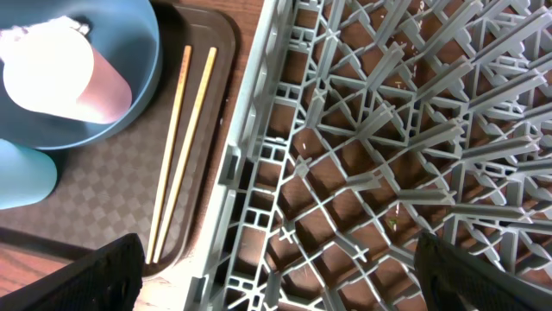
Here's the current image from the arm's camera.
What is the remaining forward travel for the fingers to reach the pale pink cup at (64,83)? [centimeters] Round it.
16 cm
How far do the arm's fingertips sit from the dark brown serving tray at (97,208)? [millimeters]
281 mm
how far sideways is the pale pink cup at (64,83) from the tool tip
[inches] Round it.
7 in to the left
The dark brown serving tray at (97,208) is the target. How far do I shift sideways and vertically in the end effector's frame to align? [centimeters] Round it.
19 cm to the left; 11 cm down
